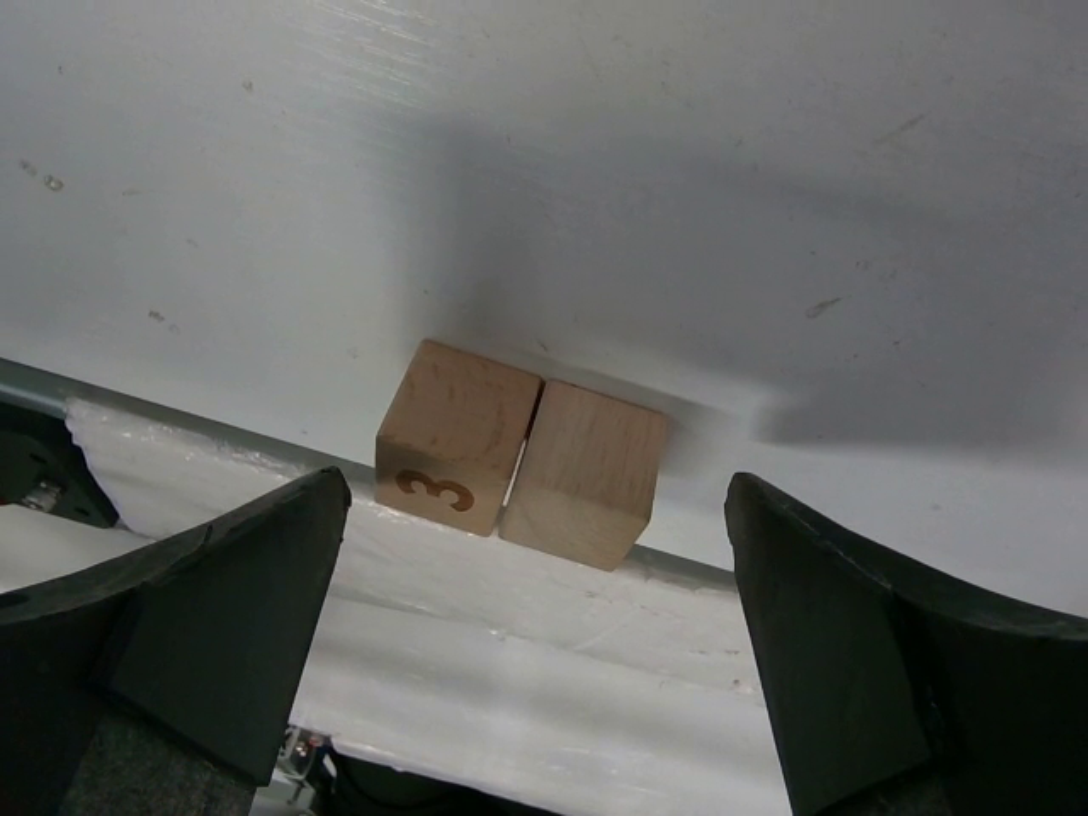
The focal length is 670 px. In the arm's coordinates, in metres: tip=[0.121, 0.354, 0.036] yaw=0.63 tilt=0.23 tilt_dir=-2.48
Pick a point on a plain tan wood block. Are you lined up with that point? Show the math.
Plain tan wood block: at (580, 505)
Spot straight below the gripper: (533, 487)
Gap right in the picture ~ 0.011 m
Gap up in the picture ~ 0.000 m
Picture right, in the arm's axes = (cos(yaw), sin(yaw)) = (cos(0.63), sin(0.63)) = (0.808, 0.589)
Picture up, in the arm's axes = (-sin(yaw), cos(yaw)) = (-0.589, 0.808)
Move = gap right * picture right + gap up * picture up = 0.011 * (0.808, 0.589) + 0.000 * (-0.589, 0.808) = (0.009, 0.006) m
New position = tip + move = (0.121, 0.354) + (0.009, 0.006) = (0.130, 0.360) m
Length of the move = sqrt(0.009**2 + 0.006**2) = 0.011 m
Lined up (within 0.02 m)? 0.011 < 0.02, so yes
